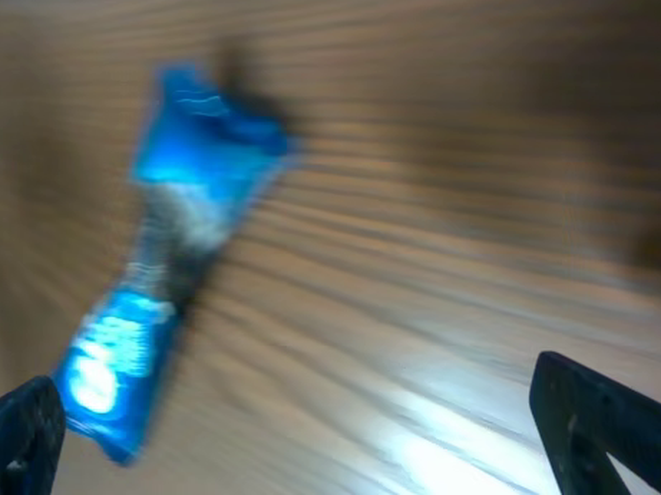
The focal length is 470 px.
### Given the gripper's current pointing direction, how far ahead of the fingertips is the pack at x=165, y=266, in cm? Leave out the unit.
9.0

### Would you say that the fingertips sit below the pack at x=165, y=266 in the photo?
yes

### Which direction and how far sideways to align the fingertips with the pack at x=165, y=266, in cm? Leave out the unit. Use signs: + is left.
4.7

